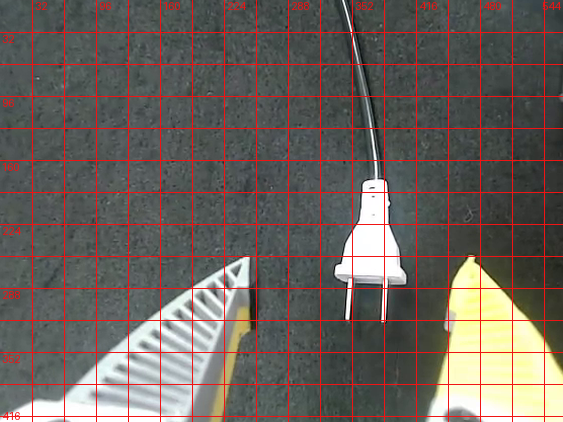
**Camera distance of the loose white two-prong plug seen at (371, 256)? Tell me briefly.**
16.6 centimetres.

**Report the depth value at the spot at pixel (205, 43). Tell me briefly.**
Roughly 19.9 centimetres from the viewpoint.

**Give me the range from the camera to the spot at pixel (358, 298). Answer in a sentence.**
It's 17.5 centimetres away.

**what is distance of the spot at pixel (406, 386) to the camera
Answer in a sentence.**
It's about 16.9 centimetres away.

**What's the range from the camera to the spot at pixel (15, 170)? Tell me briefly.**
Around 19.3 centimetres.

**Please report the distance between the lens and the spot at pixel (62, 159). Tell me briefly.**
19.3 centimetres or so.

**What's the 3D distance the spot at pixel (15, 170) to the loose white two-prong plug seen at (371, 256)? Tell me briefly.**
~15.0 centimetres

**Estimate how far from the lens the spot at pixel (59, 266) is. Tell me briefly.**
About 18.4 centimetres.

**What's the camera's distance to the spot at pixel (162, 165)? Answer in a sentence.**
It's about 19.0 centimetres away.

